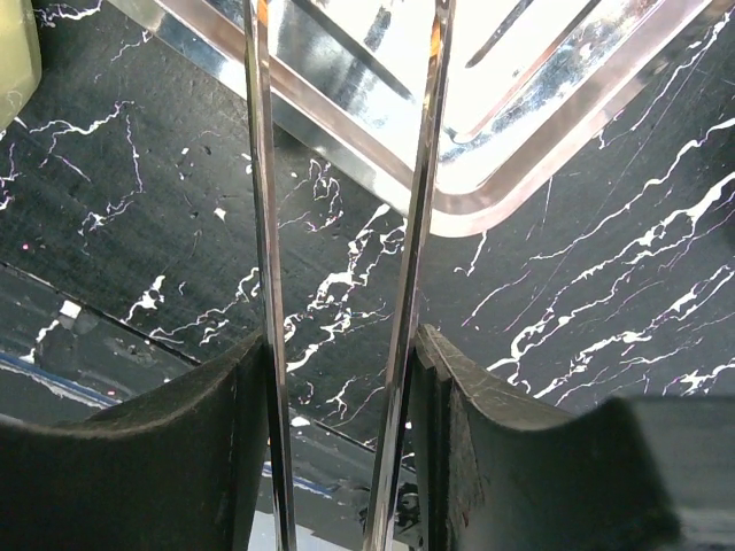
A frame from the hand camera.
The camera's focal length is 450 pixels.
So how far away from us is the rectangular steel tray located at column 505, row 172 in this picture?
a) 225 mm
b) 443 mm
a
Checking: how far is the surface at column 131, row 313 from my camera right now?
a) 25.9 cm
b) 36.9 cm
a
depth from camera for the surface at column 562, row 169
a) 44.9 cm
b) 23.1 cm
b
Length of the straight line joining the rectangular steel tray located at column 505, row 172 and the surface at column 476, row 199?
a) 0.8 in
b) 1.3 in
a
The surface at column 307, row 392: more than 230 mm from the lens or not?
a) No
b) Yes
b
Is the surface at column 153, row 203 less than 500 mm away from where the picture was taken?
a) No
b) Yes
b
